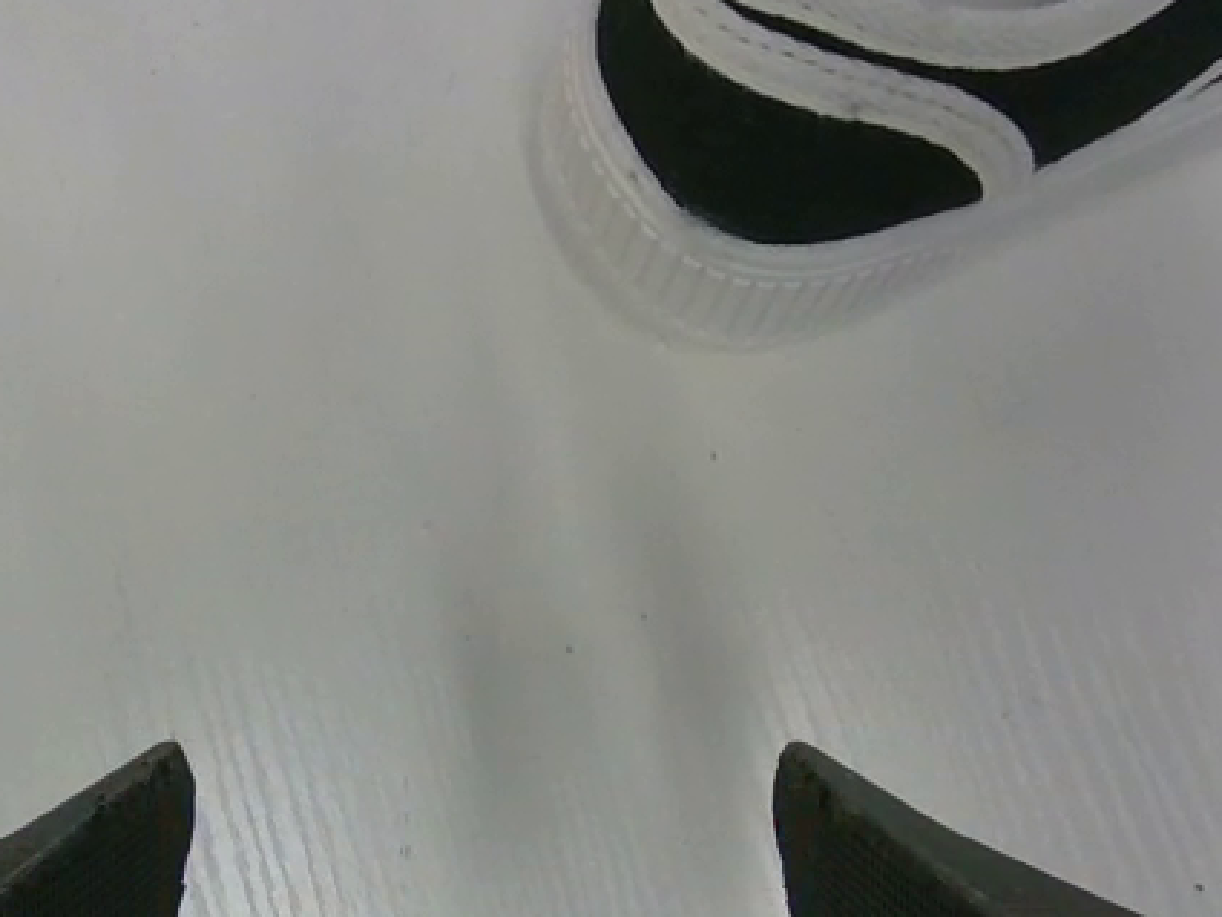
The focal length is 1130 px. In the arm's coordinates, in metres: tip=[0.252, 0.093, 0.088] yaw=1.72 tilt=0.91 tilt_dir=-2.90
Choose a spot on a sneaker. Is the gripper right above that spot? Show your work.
Sneaker: pixel (780, 136)
Where the gripper would land: (524, 735)
Gap right in the image ≈ 0.043 m
Gap up in the image ≈ 0.089 m
Image right, in the arm's axes = (cos(yaw), sin(yaw)) = (cos(1.72), sin(1.72)) = (-0.149, 0.989)
Image up, in the arm's axes = (-sin(yaw), cos(yaw)) = (-0.989, -0.149)
Move = gap right × image right + gap up × image up = 0.043 × (-0.149, 0.989) + 0.089 × (-0.989, -0.149) = (-0.094, 0.029) m
Goal = tip + move = (0.252, 0.093) + (-0.094, 0.029) = (0.158, 0.122) m
Length of the move = √((-0.094)² + 0.029²) = 0.098 m
Lined up (within 0.02 m)? 0.098 ≥ 0.02, so no
